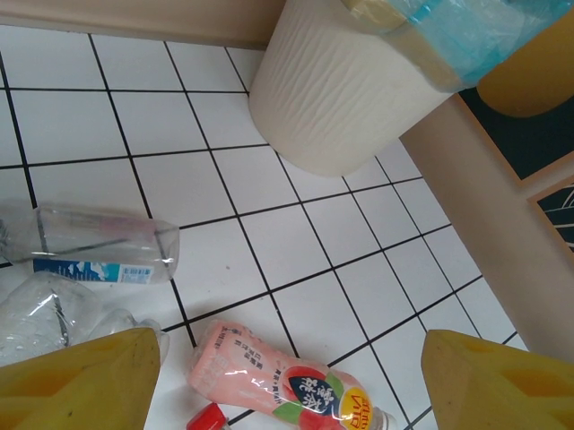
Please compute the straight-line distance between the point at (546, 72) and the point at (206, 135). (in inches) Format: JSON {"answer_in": 20.6}
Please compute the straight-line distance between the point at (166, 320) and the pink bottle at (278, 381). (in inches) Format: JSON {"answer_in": 4.8}
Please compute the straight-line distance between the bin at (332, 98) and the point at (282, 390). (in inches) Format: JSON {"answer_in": 12.2}
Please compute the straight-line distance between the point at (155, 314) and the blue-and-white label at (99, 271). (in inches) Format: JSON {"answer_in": 2.8}
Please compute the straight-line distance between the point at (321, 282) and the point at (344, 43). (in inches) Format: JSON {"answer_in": 10.7}
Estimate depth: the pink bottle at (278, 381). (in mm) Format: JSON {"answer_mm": 302}
